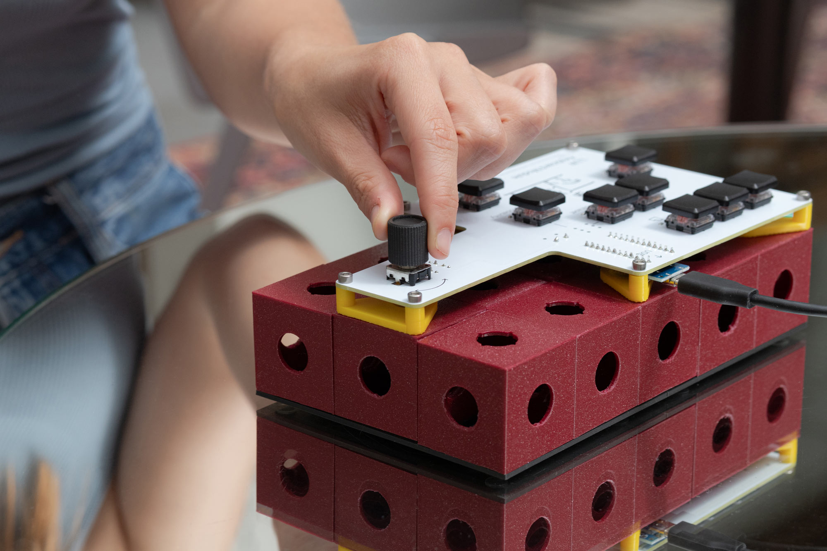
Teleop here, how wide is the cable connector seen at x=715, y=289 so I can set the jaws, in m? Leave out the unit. 0.010
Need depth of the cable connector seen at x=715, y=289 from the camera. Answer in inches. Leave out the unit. 23.1
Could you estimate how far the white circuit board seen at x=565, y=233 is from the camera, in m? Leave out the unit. 0.621
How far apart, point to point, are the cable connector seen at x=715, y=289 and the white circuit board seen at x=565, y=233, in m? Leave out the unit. 0.071
